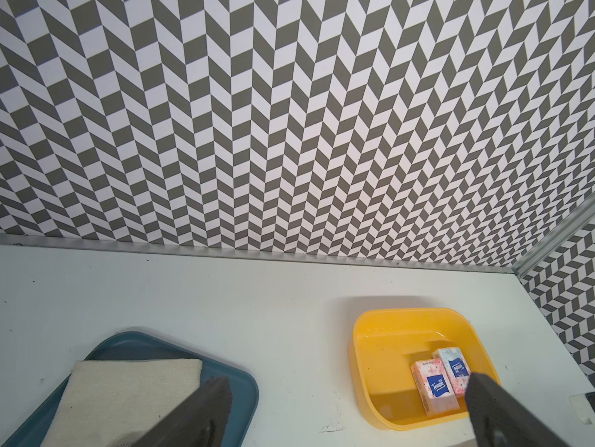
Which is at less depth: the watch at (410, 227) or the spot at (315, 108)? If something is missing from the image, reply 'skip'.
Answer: skip
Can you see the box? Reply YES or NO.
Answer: YES
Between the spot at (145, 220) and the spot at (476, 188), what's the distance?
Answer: ~619 millimeters
